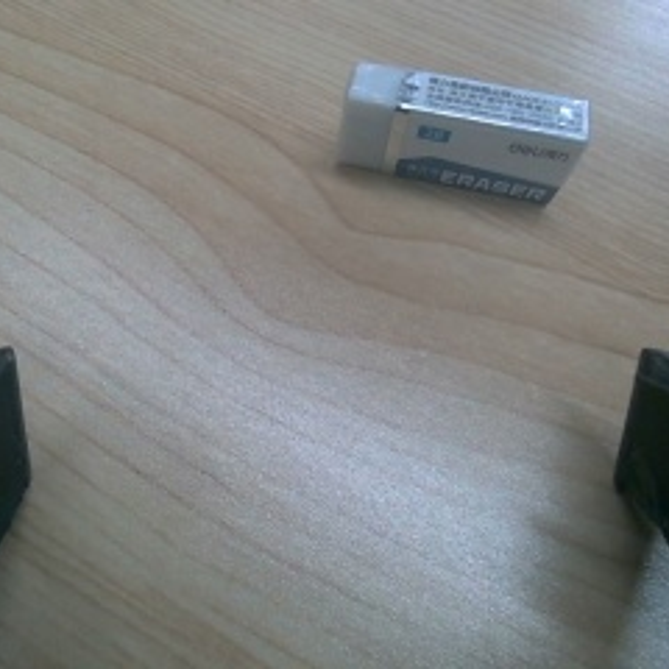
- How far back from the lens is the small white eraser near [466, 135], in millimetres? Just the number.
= 109
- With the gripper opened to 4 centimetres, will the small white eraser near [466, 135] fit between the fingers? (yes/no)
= yes
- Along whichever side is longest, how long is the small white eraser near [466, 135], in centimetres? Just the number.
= 4.3
